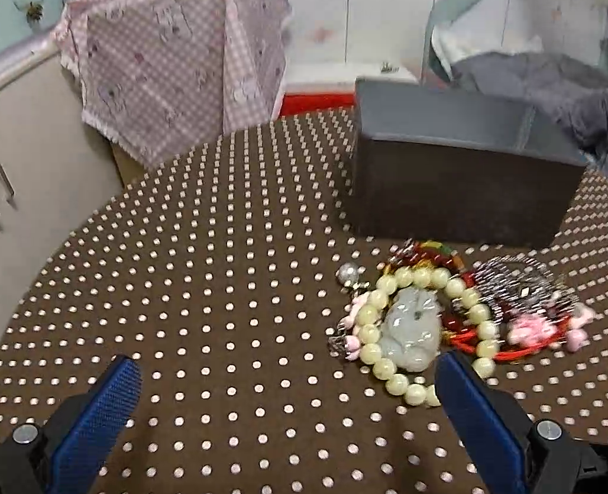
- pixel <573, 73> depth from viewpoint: 107.3 cm
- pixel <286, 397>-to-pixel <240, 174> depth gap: 12.3 cm
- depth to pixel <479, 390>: 8.3 cm
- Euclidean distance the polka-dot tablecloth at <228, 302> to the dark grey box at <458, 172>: 14.0 cm
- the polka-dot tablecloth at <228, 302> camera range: 18.4 cm
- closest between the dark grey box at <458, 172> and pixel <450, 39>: The dark grey box at <458, 172>
